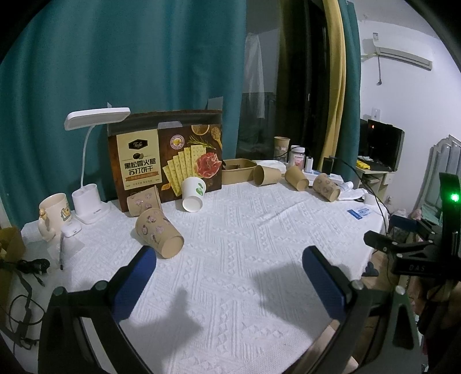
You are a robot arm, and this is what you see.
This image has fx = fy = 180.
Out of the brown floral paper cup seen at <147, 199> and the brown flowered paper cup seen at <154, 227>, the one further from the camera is the brown floral paper cup.
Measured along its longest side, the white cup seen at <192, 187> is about 10.3cm.
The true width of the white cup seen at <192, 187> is 5.7cm.
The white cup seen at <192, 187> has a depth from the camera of 47.1cm.
